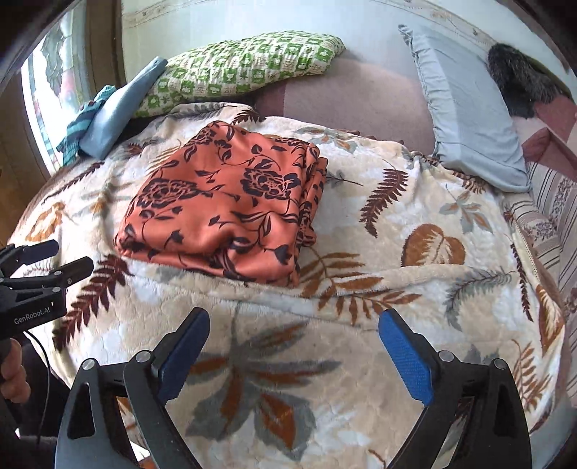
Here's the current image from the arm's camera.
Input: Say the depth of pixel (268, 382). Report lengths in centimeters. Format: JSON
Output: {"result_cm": 17.8}
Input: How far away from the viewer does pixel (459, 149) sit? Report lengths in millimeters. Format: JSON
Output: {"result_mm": 385}
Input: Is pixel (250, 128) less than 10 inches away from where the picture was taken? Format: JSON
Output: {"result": false}
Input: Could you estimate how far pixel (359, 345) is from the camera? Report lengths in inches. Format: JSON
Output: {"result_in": 8.1}
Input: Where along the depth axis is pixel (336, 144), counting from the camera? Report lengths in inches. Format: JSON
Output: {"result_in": 18.9}
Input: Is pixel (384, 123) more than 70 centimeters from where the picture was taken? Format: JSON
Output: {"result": false}
